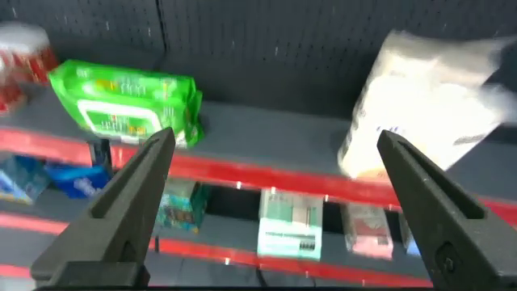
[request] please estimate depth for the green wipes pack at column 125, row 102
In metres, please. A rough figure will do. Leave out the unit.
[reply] 0.36
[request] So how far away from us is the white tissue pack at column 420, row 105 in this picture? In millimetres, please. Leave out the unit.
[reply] 306
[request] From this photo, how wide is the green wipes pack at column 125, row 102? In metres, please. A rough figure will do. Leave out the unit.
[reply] 0.11
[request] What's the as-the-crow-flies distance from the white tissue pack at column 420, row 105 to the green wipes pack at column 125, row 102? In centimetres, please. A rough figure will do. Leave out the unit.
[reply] 37
